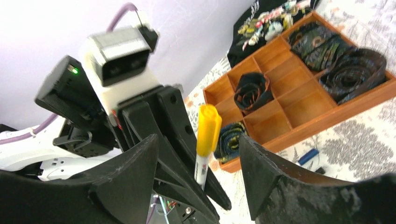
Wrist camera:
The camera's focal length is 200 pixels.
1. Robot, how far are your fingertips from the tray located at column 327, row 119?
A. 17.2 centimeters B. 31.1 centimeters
B.
